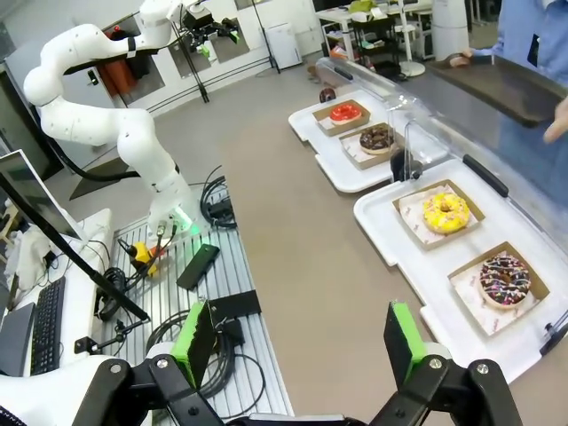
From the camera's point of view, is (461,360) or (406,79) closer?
(461,360)

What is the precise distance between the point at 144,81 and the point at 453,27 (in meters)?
3.724

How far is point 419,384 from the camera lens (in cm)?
8.0

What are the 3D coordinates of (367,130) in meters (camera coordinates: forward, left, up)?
(0.815, -0.220, 0.241)

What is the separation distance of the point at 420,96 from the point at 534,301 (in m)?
2.730

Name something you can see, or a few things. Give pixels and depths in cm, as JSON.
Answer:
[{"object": "sprinkled donut", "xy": [502, 280], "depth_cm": 43.2}]

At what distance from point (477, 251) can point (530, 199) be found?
194 millimetres

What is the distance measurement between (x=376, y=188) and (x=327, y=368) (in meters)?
0.413

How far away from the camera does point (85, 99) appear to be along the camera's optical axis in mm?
3300

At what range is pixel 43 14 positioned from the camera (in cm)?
246.8

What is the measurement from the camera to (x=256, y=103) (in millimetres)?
3325

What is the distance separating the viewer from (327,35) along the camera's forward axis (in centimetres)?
325.3

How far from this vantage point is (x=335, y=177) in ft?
2.421

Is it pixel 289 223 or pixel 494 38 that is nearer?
pixel 289 223

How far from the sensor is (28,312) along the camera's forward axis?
84.1 cm

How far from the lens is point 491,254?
0.485m

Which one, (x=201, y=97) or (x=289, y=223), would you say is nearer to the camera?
(x=289, y=223)

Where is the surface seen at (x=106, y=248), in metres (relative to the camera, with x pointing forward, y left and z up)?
(1.029, 0.637, -0.101)
